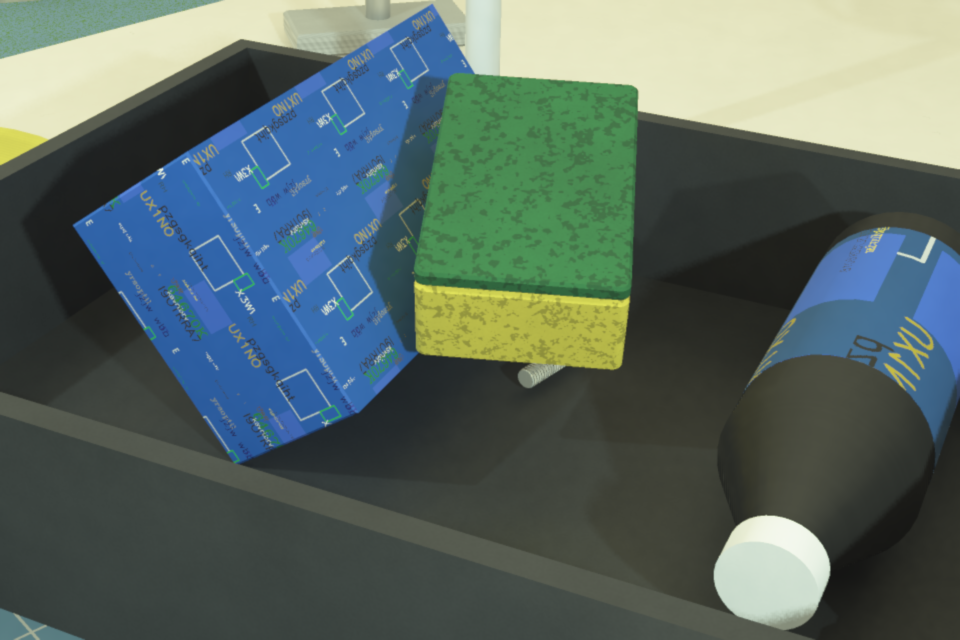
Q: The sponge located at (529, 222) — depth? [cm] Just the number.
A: 48.8
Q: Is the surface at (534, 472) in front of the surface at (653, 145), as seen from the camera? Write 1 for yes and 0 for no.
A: 1
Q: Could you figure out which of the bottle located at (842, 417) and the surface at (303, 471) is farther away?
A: surface at (303, 471)
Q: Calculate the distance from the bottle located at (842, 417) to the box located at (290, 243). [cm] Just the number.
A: 18.4
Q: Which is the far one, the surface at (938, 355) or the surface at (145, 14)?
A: surface at (145, 14)
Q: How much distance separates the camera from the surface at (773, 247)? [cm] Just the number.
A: 61.2
